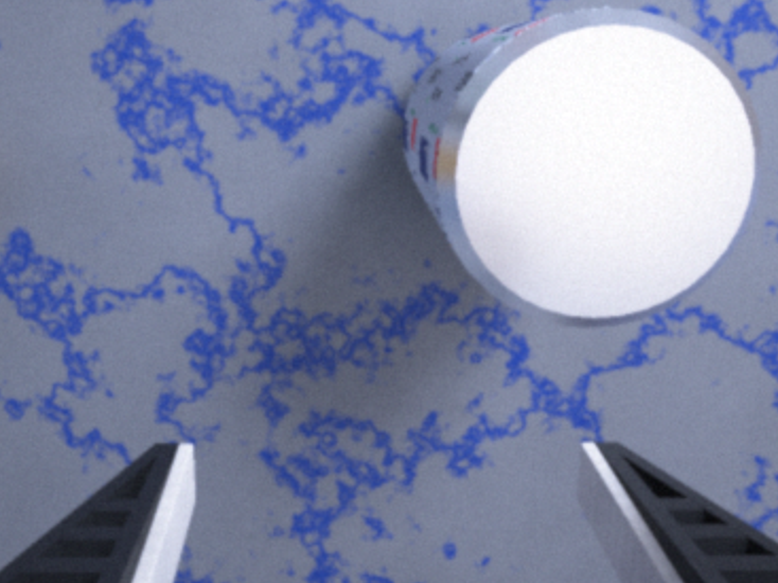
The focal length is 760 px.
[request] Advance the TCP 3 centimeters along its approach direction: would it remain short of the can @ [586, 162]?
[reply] Yes.
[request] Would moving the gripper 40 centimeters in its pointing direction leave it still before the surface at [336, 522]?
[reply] No.
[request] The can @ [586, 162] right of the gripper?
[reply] Yes.
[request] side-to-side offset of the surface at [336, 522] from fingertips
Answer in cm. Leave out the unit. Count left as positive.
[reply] +0.6
